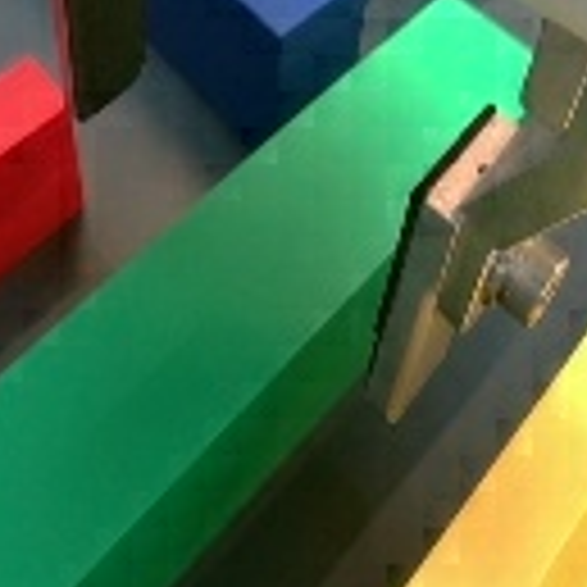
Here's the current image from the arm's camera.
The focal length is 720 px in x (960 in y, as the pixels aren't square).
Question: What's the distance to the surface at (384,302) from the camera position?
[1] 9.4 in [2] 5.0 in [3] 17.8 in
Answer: [2] 5.0 in

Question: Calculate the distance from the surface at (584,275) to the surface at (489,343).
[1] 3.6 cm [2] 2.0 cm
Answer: [1] 3.6 cm

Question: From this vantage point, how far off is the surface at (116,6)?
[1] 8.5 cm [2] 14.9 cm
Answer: [2] 14.9 cm

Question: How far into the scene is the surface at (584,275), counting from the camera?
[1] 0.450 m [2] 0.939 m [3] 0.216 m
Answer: [3] 0.216 m

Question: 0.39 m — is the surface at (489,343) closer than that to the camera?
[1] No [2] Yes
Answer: [2] Yes

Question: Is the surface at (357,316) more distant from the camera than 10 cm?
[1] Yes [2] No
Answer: [1] Yes

